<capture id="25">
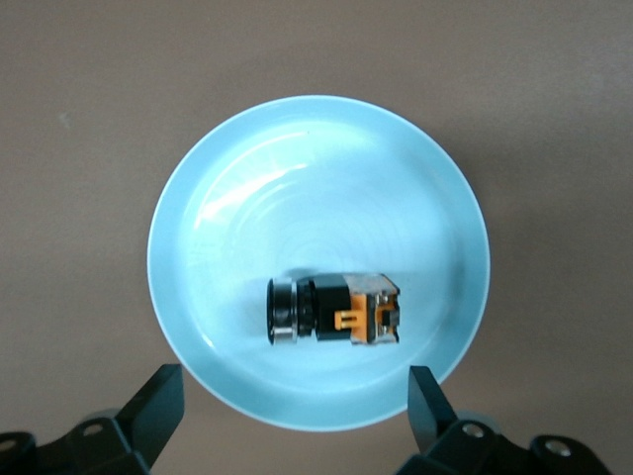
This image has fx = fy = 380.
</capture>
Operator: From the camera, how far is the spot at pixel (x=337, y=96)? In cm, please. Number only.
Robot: 21.1
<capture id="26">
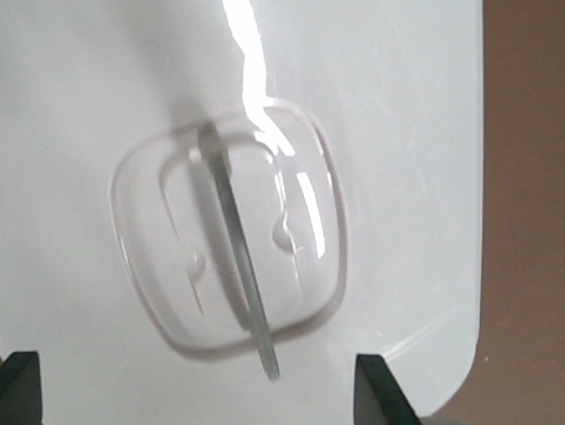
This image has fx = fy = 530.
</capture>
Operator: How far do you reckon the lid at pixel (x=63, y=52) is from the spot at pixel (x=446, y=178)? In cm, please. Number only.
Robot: 17.0
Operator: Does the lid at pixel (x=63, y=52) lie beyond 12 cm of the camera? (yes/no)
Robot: Yes.
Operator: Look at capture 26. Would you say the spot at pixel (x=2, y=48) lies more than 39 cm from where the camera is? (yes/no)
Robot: No.
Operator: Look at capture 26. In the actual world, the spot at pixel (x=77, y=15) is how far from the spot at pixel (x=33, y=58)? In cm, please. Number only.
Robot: 2.2
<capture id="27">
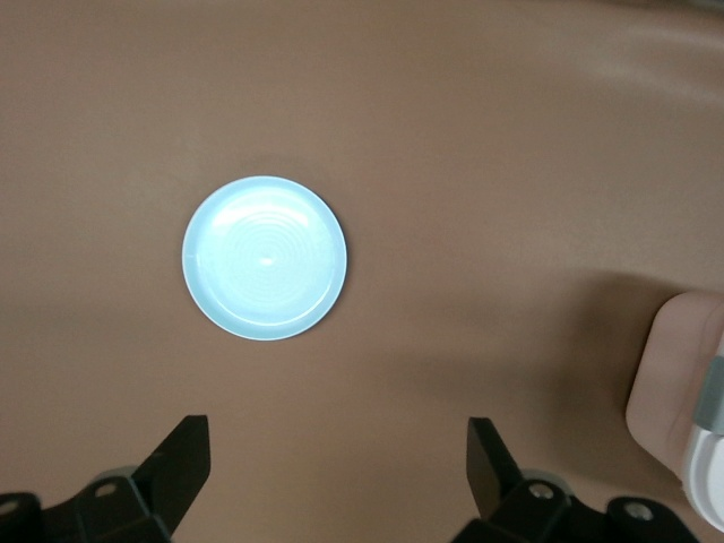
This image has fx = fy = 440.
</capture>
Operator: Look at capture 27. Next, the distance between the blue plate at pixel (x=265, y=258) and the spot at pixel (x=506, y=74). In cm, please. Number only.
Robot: 35.1
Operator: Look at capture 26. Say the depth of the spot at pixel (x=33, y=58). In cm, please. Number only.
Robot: 17.5
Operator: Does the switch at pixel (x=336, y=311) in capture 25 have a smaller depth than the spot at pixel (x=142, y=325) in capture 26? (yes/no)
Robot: Yes.
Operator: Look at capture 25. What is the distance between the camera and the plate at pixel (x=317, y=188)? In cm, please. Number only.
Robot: 21.3
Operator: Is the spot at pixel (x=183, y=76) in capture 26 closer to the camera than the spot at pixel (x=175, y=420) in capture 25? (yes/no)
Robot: No.
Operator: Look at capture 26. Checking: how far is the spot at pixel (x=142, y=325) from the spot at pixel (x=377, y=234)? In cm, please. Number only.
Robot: 11.7
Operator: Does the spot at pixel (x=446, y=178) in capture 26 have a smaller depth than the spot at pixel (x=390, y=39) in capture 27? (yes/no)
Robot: Yes.
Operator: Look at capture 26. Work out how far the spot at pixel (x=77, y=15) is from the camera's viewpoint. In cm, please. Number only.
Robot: 17.1
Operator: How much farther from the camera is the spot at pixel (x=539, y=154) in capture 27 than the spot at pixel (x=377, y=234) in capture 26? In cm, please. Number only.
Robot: 25.7
